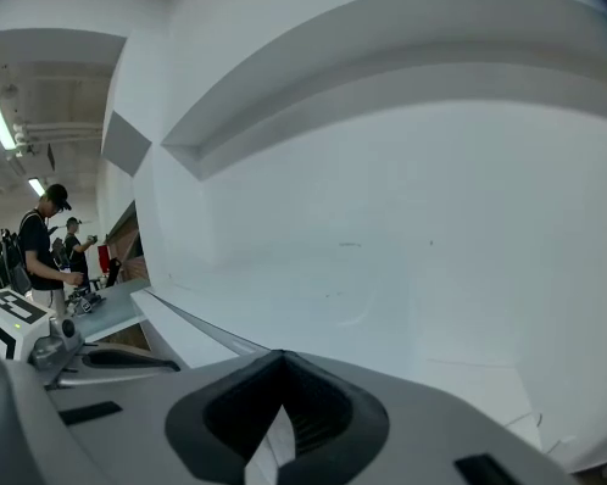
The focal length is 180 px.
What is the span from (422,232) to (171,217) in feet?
2.54

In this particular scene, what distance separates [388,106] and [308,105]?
192mm

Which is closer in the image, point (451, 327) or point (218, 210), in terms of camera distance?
point (451, 327)

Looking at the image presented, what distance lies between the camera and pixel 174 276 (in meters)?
0.59

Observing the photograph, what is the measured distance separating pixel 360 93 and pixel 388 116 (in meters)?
0.09

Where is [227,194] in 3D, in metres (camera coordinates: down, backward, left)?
(-0.173, -0.611, 0.265)

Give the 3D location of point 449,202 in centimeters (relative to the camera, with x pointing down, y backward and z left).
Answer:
(-8.1, -31.1, -28.3)

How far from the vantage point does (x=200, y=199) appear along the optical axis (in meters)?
0.69

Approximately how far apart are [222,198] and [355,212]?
0.47 meters

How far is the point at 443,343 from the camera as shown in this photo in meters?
0.34

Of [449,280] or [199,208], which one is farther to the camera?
[199,208]

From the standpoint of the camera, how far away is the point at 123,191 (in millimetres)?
1050

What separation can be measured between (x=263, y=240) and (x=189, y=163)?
0.47m

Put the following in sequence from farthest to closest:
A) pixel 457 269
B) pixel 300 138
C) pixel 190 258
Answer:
pixel 190 258
pixel 300 138
pixel 457 269

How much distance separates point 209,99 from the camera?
0.40m

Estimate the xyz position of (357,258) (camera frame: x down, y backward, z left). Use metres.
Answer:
(0.037, -0.420, -0.126)

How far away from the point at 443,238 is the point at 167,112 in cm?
86.7

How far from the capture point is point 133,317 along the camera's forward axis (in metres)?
0.71

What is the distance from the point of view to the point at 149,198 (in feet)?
1.92

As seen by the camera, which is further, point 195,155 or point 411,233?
point 195,155

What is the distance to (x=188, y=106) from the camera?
40.9 cm

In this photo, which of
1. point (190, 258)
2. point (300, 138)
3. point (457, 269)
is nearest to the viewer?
point (457, 269)

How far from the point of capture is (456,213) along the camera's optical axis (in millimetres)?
306
